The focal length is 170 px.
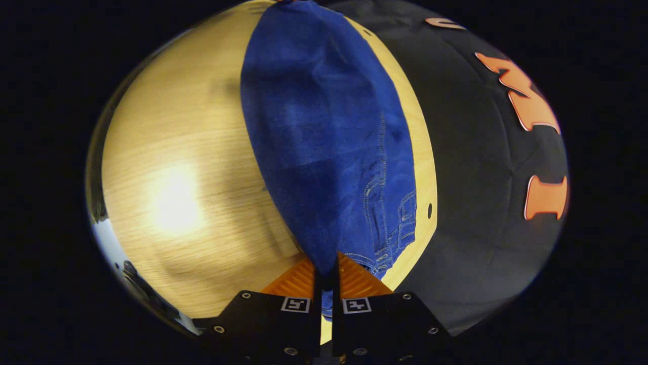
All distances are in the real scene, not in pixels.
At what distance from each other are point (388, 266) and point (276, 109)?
26.3 centimetres

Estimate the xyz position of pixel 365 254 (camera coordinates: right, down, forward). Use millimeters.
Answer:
(45, 86, 163)

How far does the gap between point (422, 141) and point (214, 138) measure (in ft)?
1.633

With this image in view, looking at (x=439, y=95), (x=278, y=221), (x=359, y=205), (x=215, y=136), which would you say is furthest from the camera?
(x=439, y=95)

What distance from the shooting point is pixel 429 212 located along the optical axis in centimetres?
43.0

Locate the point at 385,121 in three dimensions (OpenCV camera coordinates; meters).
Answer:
(0.087, -0.106, 0.207)

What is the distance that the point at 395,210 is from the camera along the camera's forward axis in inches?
8.64

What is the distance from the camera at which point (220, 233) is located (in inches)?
3.55

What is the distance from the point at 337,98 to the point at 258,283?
0.209m

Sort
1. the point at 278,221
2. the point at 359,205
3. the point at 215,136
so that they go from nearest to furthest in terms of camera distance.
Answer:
1. the point at 215,136
2. the point at 278,221
3. the point at 359,205

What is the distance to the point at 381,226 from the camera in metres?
0.191

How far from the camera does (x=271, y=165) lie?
0.110m

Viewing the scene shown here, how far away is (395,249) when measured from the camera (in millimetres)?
229

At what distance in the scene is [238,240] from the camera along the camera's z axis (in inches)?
3.84

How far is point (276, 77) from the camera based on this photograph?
10.1 cm

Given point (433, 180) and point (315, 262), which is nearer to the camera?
point (315, 262)

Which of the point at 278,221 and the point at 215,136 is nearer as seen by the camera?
the point at 215,136

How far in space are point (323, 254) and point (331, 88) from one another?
181mm

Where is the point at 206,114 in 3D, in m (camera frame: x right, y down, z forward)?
(-0.083, -0.058, 0.081)

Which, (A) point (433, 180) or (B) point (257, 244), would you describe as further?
(A) point (433, 180)

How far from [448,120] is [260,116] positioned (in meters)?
0.593

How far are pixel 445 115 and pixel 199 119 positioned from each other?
63.9 cm

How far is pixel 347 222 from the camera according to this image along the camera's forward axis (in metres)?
0.151
